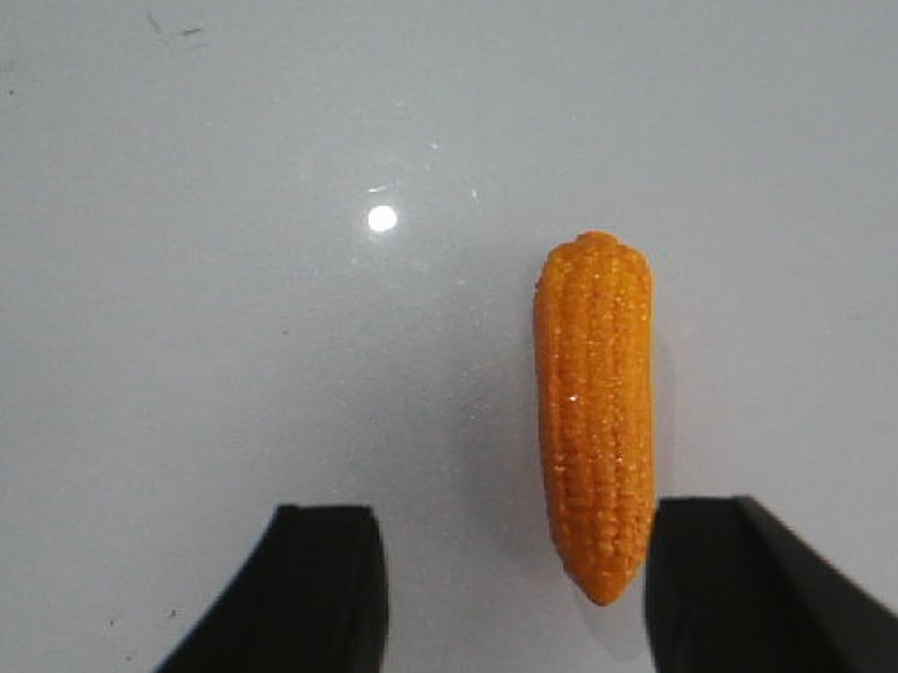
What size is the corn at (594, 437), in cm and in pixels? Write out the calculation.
Physical size: about 13.6 cm
Edges: (591, 233), (598, 603)
Size in pixels = sqrt((598 - 591)^2 + (603 - 233)^2) = 370 px
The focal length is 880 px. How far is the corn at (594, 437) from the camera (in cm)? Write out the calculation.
Distance = focal length * physical size / size in pixels = 880 * 13.6 / 370 = 32.3 cm
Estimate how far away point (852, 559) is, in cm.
32.7
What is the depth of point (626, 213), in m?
0.389
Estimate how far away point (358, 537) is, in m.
0.103
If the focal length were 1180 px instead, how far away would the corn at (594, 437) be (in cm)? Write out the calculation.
Distance = focal length * physical size / size in pixels = 1180 * 13.6 / 370 = 43.4 cm
